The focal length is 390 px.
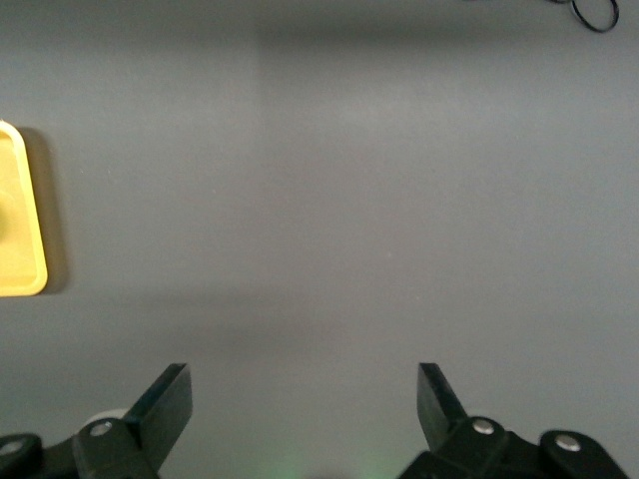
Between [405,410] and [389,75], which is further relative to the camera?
[405,410]

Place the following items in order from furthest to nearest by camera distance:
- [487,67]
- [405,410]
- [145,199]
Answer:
1. [405,410]
2. [145,199]
3. [487,67]

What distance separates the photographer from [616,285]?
24.60 inches

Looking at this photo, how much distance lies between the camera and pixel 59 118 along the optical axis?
0.58 metres

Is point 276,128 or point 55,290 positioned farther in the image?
point 55,290

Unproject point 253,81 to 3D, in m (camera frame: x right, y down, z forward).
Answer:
(-0.103, -0.238, 0.573)

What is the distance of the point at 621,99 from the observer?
572 mm

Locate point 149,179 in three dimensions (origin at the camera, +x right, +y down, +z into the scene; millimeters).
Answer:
(-270, -97, 601)

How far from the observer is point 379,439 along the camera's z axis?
68.0 centimetres

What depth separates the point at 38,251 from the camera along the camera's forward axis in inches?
23.34

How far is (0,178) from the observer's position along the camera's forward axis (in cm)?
60.1

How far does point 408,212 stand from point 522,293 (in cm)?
23.4

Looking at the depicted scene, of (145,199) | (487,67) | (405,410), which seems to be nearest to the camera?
(487,67)

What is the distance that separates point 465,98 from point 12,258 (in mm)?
762

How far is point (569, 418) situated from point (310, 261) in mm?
532

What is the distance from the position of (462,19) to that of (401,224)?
31.0 centimetres

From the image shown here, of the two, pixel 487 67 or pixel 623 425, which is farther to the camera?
pixel 623 425

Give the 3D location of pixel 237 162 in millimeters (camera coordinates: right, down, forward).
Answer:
(-131, -121, 594)

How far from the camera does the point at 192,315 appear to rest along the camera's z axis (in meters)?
0.64

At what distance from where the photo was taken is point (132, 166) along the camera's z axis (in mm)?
597

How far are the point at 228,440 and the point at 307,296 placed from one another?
305mm

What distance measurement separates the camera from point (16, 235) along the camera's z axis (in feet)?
2.03

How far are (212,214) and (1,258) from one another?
0.36 metres
